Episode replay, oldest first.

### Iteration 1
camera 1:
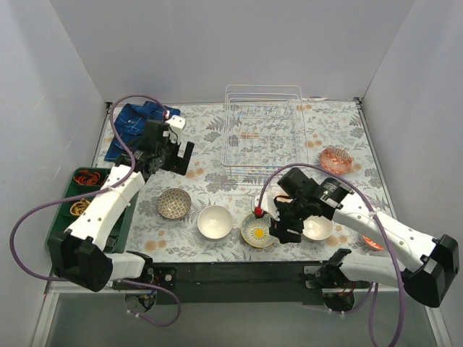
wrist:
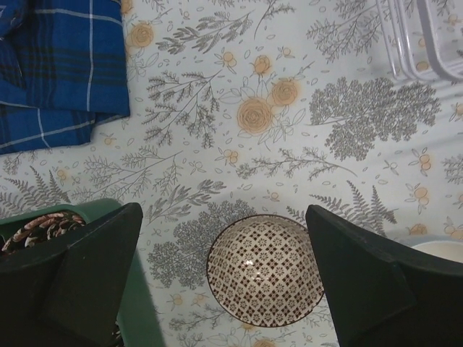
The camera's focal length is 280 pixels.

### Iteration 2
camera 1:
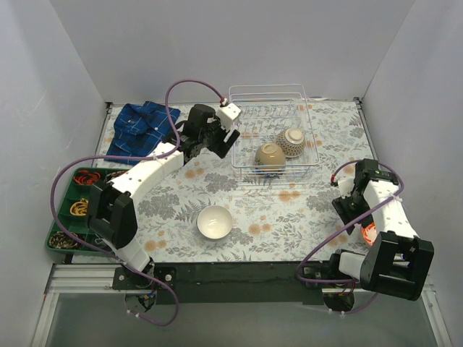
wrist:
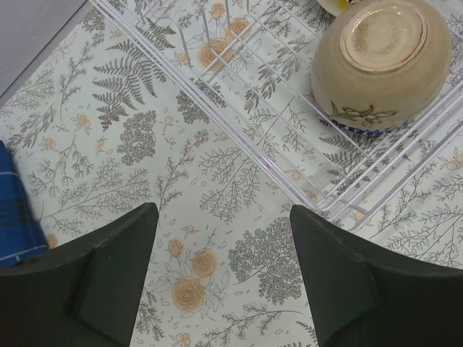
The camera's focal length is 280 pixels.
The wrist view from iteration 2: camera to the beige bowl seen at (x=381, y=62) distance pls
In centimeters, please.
21.5

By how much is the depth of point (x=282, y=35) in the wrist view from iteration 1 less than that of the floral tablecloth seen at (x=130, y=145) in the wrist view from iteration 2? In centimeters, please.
5.3


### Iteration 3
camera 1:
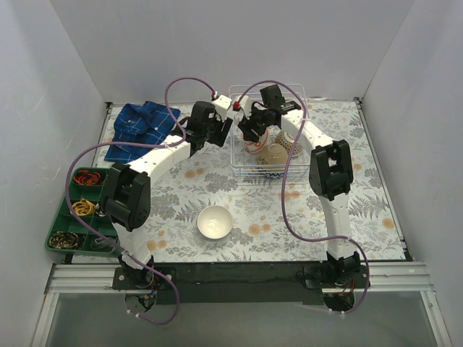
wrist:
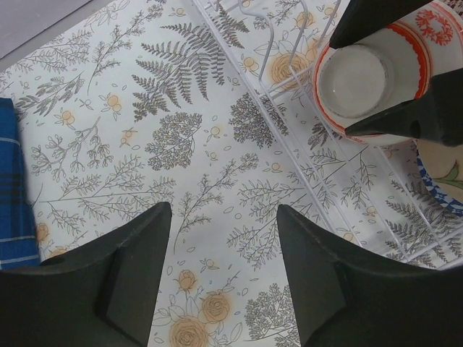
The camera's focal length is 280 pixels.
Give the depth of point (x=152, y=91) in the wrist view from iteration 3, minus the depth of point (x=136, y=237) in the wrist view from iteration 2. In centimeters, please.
19.1

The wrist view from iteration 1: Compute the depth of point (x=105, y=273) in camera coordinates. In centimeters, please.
10.8

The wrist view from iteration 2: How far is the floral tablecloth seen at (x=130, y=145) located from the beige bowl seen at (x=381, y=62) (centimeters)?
28.3

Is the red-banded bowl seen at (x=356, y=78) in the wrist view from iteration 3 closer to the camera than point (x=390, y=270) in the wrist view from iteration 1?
no

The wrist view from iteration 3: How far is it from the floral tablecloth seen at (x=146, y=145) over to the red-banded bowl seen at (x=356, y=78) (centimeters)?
21.1

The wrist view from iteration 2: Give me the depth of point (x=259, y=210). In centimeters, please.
32.3

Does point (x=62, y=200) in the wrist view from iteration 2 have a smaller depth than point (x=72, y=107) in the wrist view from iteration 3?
no

